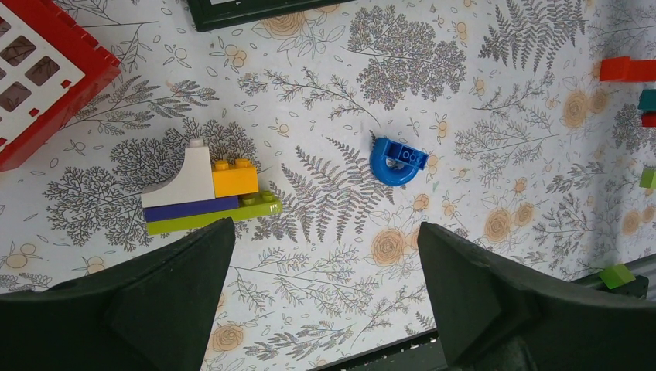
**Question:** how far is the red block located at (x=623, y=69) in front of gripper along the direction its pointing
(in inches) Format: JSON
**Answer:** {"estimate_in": 10.7}

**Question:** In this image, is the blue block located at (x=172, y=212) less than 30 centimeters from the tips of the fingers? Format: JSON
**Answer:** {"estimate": true}

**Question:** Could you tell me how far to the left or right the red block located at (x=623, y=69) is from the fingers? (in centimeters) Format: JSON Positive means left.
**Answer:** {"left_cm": -34.3}

